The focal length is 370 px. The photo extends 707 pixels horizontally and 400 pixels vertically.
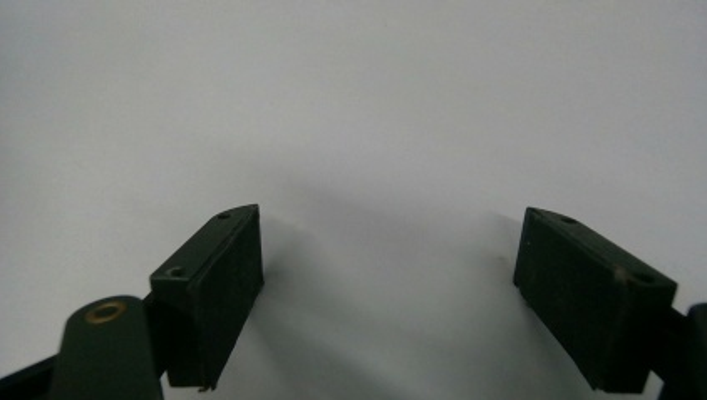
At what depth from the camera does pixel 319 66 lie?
150mm

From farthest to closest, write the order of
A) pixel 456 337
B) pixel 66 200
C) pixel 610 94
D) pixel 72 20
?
pixel 72 20
pixel 610 94
pixel 66 200
pixel 456 337

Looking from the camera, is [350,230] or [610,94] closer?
[350,230]

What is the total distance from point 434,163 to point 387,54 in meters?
0.06

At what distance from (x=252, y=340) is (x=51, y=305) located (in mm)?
60

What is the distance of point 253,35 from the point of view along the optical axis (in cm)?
16.0

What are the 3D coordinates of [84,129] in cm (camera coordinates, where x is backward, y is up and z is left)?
(-13.4, 2.6, 10.0)

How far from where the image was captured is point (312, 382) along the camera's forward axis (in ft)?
0.31

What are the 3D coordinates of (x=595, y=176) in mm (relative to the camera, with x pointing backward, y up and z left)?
(-123, 8, -82)

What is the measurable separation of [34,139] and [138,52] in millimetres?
53

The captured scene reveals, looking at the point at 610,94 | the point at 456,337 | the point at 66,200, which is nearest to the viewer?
the point at 456,337

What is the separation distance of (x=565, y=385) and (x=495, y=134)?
8.1cm

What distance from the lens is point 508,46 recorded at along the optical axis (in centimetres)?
15.6

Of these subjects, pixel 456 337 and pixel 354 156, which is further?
pixel 354 156

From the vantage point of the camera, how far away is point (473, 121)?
135mm

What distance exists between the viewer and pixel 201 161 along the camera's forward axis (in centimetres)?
12.7

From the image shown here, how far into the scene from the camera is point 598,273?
0.213 ft

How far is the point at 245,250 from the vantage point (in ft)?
0.26

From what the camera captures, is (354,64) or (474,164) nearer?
(474,164)

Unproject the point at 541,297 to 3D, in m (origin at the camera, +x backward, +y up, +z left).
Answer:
(-0.081, -0.022, -0.042)

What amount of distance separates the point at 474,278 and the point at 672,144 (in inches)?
3.63

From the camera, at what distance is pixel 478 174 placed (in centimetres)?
12.3

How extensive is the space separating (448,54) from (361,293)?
10.8cm
